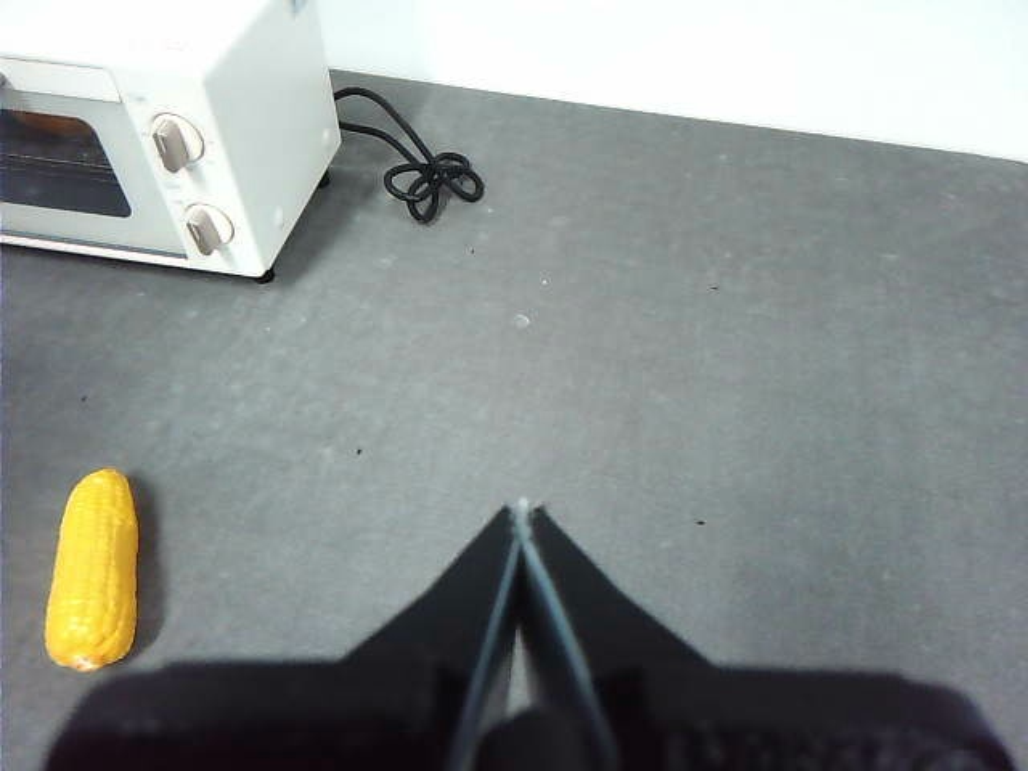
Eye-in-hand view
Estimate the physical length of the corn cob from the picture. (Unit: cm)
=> 12.2
